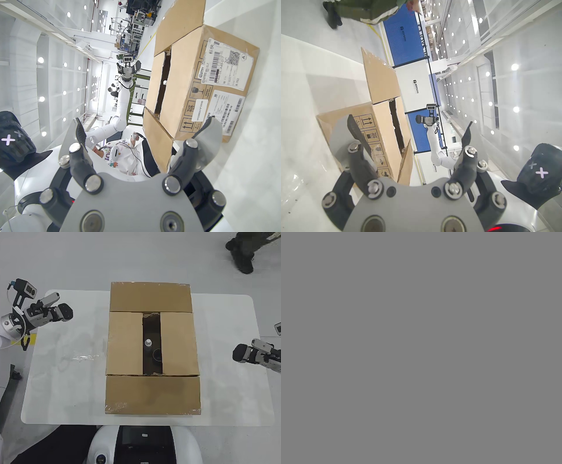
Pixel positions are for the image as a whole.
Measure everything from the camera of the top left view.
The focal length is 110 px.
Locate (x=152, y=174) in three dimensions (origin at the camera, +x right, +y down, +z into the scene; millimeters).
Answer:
(139, 578, 930)

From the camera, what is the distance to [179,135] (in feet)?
0.782

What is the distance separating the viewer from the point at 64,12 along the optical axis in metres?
4.170

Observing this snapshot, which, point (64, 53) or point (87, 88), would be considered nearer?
point (64, 53)

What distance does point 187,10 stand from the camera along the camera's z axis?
0.212 metres

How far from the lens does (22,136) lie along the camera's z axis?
401 millimetres

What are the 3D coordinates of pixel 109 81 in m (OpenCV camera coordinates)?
(-1.920, -2.046, 7.174)

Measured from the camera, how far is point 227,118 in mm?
230

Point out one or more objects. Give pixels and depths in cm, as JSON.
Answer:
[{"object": "box", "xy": [197, 83], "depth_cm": 20.0}]

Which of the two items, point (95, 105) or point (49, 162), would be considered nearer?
point (49, 162)

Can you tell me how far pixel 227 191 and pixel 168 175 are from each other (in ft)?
1.050

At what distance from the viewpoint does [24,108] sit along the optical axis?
12.111ft

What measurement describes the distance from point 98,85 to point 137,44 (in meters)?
3.691

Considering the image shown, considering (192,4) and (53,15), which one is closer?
(192,4)

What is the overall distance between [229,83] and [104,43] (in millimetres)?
6599

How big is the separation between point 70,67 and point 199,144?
712.0cm

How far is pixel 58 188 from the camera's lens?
0.064 meters

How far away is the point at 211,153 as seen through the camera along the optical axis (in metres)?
0.070
